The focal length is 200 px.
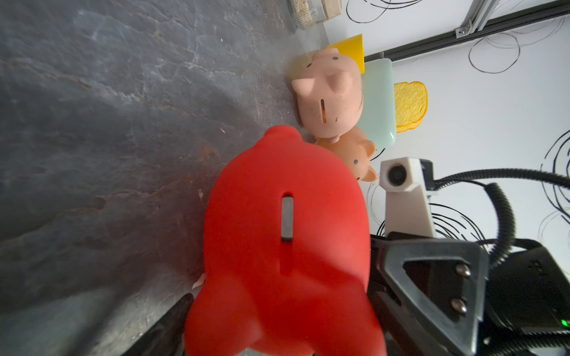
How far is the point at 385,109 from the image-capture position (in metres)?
0.519

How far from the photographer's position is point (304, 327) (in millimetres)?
74

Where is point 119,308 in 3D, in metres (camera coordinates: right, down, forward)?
(-0.076, 0.056, 0.092)

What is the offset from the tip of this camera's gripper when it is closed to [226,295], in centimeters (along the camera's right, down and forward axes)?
(-2.2, -0.9, -1.9)

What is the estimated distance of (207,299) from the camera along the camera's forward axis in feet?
0.249

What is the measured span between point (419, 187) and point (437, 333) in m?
0.113

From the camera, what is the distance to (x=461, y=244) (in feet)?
0.424

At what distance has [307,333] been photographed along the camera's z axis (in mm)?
74

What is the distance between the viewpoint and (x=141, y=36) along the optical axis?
107mm

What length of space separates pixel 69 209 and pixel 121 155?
2.8 cm

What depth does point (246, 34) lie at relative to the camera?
0.657 feet

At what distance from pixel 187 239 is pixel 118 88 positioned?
0.085 m

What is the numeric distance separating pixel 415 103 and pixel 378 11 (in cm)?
28.2

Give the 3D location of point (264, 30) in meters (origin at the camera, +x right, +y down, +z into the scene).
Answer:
(-0.022, -0.165, 0.235)

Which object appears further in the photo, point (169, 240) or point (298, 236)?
point (169, 240)

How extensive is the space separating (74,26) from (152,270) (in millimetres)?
109

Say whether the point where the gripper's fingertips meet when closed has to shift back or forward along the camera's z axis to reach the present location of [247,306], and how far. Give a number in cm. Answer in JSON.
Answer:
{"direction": "back", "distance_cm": 1.9}

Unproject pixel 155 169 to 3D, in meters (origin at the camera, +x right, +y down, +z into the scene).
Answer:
(-0.070, -0.005, 0.110)

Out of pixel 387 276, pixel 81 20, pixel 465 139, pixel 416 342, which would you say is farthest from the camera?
pixel 465 139

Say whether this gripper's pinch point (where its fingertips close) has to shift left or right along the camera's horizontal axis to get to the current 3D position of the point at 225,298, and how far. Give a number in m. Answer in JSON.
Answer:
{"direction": "left", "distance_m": 0.022}

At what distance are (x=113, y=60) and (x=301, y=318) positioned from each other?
13.6cm

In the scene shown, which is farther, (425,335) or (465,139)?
(465,139)

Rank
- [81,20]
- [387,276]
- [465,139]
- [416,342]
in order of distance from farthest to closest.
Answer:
[465,139] → [387,276] → [81,20] → [416,342]

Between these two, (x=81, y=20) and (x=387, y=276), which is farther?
(x=387, y=276)

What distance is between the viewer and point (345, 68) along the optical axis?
26.4cm

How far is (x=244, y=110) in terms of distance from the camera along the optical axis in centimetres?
19.1

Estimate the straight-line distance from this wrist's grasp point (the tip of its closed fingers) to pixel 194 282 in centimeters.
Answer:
6.8
